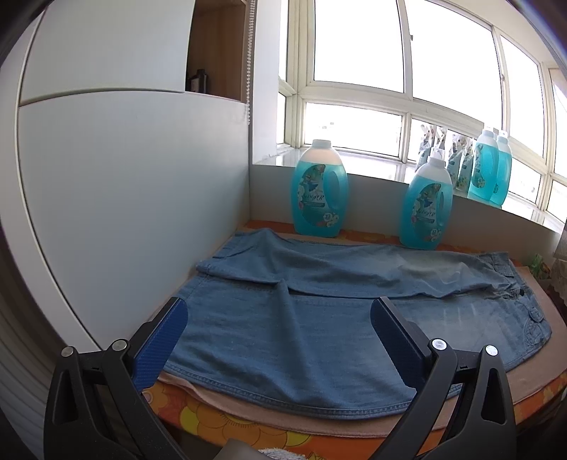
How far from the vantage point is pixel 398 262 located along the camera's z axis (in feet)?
1.466

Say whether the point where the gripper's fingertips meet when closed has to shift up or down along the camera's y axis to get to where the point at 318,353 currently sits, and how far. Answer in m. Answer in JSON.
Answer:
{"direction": "down", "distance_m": 0.126}

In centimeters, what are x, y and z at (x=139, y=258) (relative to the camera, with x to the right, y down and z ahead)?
(-21.4, 3.3, 28.2)

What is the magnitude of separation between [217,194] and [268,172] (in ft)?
0.648

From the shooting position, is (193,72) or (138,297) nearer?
(138,297)

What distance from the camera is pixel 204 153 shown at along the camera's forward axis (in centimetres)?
38.8

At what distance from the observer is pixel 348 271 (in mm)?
406

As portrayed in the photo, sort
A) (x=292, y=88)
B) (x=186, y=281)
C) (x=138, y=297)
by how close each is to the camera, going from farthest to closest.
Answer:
(x=292, y=88), (x=186, y=281), (x=138, y=297)

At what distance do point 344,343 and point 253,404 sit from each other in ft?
0.512

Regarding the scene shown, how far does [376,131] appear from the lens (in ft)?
3.436

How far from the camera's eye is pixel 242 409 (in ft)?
0.606

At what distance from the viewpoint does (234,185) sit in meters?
0.544

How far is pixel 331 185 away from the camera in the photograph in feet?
1.722

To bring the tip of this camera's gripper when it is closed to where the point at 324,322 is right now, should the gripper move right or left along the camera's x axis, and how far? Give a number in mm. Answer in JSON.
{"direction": "right", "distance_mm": 68}

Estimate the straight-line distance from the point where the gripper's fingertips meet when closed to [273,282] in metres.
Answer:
0.252

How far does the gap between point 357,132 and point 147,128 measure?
44.68 inches

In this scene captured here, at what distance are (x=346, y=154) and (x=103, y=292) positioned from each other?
3.745 feet

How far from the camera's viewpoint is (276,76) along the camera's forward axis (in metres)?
0.626

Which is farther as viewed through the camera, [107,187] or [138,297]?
[138,297]

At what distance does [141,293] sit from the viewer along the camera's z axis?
0.295 meters

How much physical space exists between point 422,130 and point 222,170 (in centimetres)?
67.2

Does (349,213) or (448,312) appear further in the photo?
(349,213)

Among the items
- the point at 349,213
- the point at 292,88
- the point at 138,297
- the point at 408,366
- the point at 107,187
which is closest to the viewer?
the point at 408,366

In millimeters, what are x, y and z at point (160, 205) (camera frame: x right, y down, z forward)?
(-190, -48, 306)

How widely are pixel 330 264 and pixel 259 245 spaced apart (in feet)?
0.570

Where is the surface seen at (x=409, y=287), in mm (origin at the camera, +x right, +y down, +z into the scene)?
(251, 100, 366)

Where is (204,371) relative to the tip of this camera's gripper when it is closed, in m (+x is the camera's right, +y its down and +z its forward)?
(-0.096, 0.136, 0.096)
